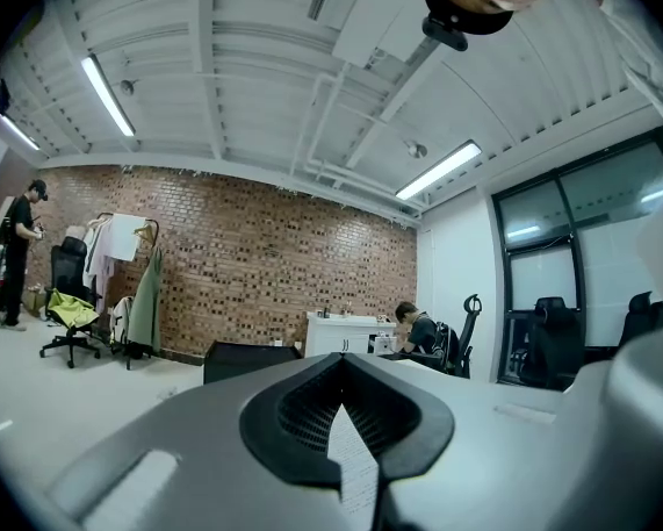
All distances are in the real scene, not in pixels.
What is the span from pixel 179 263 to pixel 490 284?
3683mm

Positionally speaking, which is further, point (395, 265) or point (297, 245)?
point (395, 265)

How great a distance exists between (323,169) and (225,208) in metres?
1.336

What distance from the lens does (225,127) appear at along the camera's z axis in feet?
5.599

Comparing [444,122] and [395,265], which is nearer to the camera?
[444,122]

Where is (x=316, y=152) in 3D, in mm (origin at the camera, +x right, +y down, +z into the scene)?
(-213, -1514, 2126)

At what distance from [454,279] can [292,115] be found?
289.2 cm

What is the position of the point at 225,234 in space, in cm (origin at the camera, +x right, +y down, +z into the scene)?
(-129.5, -39.0, 196.5)

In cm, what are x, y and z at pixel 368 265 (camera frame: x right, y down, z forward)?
(54.9, -0.2, 254.0)

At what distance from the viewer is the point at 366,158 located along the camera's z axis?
6.901ft

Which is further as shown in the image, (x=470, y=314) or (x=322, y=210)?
(x=322, y=210)

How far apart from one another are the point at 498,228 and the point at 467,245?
51.7cm

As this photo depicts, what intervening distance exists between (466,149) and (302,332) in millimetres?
2666

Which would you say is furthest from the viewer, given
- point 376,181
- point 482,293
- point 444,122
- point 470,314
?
point 376,181

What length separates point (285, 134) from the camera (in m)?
1.854

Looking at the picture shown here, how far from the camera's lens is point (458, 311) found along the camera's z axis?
195.9 cm

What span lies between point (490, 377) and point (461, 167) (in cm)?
265.4

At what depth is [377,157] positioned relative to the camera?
2.042 metres

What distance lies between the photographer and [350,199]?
2498mm

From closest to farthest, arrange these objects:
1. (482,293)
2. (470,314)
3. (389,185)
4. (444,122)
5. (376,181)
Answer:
(470,314) < (444,122) < (482,293) < (376,181) < (389,185)

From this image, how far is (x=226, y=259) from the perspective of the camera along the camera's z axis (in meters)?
1.929

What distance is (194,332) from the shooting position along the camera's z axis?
1671 millimetres

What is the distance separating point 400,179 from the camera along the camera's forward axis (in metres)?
2.368
